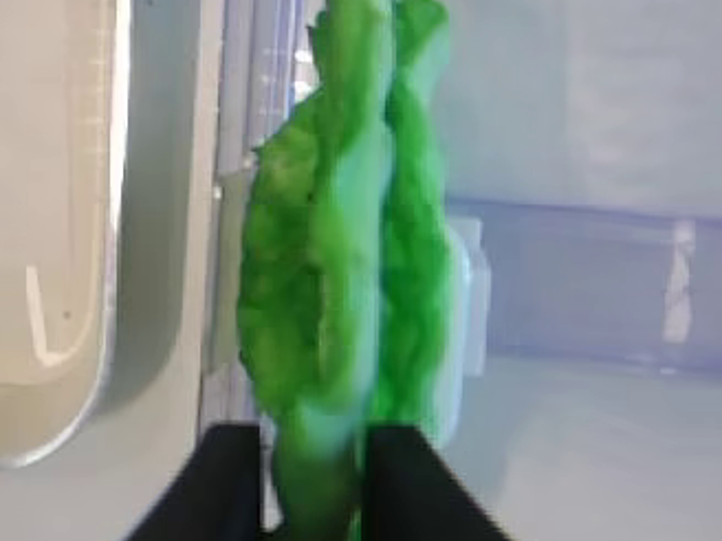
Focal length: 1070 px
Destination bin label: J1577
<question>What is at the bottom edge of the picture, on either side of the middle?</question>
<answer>Dark gripper fingers</answer>
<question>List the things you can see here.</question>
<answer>A green leafy item, two dark gripper fingers, a cream tray with a rounded corner, and clear plastic container parts on a pale surface.</answer>
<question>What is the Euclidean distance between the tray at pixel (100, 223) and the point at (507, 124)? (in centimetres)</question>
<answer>9.2cm</answer>
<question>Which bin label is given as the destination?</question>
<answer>The destination bin label is J1577.</answer>
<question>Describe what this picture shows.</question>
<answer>A blurry close-up shows a bright green, lettuce-like leaf between two dark gripper fingers, with a cream tray on the left and clear plastic on the right.</answer>
